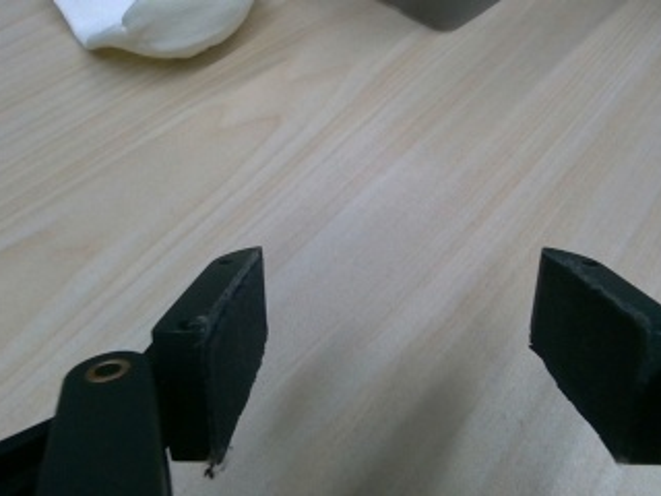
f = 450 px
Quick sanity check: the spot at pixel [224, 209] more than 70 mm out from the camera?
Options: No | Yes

Yes

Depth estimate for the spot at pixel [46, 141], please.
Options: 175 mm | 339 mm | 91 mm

175 mm

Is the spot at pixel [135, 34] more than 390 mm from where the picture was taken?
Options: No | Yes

No

